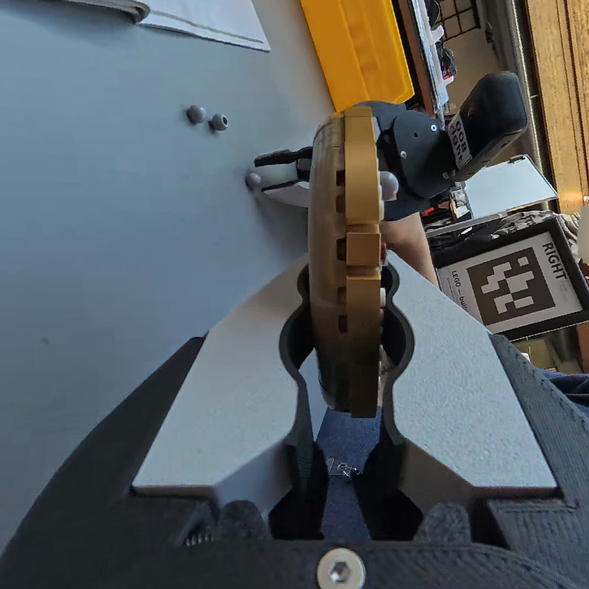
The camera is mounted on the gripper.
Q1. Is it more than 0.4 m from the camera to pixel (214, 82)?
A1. No.

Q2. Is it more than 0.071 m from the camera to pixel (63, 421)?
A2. Yes.

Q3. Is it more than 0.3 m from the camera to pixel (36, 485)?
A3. No.

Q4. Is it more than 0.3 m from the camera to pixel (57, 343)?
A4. No.

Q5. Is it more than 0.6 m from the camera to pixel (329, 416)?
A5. No.

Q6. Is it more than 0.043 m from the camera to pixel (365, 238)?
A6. Yes.

